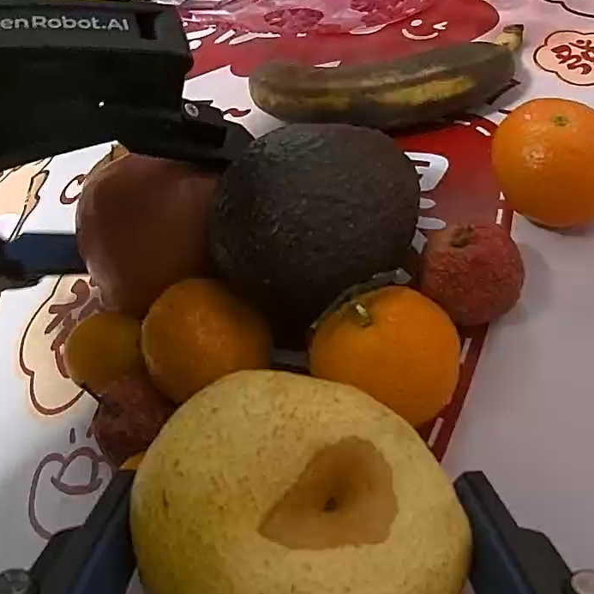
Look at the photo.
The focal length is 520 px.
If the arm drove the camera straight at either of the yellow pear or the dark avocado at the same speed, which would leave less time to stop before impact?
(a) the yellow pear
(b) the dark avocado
a
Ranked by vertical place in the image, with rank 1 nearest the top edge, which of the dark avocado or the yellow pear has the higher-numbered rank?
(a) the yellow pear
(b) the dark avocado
a
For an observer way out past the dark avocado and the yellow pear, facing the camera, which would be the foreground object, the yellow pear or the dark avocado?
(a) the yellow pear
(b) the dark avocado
b
